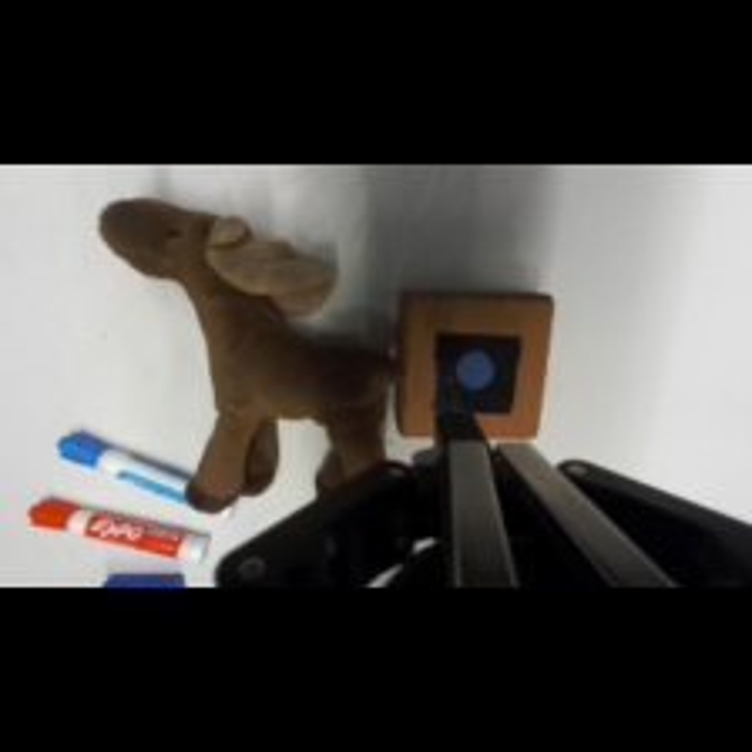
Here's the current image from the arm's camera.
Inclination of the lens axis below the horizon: 77 degrees
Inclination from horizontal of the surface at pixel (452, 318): 1 degree
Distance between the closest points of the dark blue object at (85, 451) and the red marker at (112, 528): 3.5 cm
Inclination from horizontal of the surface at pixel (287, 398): 9 degrees
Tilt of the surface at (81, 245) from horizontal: 0 degrees
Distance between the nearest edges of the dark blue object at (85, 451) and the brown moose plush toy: 6.9 cm
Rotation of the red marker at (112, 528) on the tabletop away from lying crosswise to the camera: 17 degrees
